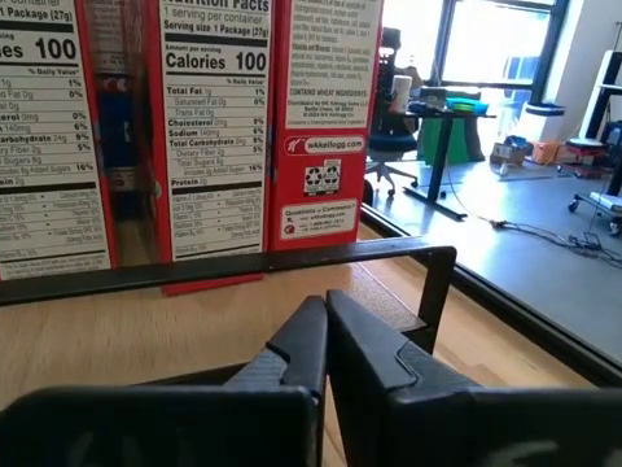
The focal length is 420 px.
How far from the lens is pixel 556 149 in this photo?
4.966 metres

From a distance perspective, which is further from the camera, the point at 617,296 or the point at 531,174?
the point at 531,174

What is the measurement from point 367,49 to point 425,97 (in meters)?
3.355

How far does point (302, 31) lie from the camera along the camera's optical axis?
0.150 meters

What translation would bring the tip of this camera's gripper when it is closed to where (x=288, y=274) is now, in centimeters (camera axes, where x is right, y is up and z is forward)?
(-1.4, 0.2, 6.9)

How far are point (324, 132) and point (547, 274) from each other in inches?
110.18

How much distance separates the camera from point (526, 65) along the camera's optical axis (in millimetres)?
4396

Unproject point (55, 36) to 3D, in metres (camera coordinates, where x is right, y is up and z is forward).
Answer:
(-0.083, 0.064, 0.131)

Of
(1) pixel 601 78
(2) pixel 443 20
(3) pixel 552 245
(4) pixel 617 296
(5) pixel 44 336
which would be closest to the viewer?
(5) pixel 44 336

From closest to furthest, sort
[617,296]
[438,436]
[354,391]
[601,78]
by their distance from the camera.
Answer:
1. [438,436]
2. [354,391]
3. [617,296]
4. [601,78]

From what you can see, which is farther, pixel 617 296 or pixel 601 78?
pixel 601 78

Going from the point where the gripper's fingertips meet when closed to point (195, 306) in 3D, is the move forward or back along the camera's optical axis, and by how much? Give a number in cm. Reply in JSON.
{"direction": "forward", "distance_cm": 3.9}

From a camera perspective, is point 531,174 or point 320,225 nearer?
point 320,225

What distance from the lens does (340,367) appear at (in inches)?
3.37

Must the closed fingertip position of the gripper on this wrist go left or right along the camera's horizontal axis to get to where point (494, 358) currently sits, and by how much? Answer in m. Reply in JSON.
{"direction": "right", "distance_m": 0.154}

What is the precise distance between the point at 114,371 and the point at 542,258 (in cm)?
306.9

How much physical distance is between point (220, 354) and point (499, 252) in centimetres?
298.2

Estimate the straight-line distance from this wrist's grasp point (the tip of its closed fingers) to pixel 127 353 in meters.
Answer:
0.065

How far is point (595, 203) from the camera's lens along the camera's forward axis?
11.769 ft

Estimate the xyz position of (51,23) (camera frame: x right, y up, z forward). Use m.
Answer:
(-0.083, 0.067, 0.129)

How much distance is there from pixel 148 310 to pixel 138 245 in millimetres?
61

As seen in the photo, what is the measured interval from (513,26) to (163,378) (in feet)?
15.983

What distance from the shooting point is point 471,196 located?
3823mm

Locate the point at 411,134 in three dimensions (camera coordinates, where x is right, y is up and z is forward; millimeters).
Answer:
(867, 862, 3713)

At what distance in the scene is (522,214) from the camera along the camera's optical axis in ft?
11.405

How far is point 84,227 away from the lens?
0.510 ft

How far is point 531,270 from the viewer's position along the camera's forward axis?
8.579 ft
